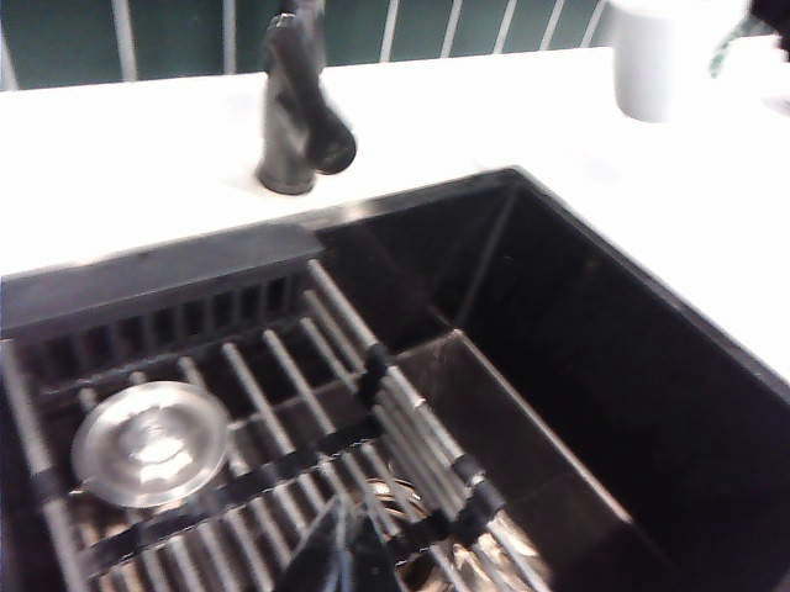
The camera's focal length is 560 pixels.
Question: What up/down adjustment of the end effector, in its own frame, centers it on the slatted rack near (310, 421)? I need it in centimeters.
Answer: 19.5 centimeters down.

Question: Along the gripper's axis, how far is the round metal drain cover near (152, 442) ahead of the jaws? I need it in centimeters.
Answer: About 18.3 centimeters.

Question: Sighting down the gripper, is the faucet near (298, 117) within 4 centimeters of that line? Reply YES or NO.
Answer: NO.

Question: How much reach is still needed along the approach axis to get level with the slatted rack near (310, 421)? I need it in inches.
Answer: About 9.7 inches.

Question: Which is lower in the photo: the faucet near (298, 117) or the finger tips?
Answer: The finger tips.

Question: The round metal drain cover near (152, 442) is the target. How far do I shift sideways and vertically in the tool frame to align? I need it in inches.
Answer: 5.6 inches to the left / 6.2 inches down.

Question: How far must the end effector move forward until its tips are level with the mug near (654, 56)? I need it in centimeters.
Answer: About 35.5 centimeters.

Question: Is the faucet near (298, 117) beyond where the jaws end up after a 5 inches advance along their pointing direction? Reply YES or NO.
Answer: YES.

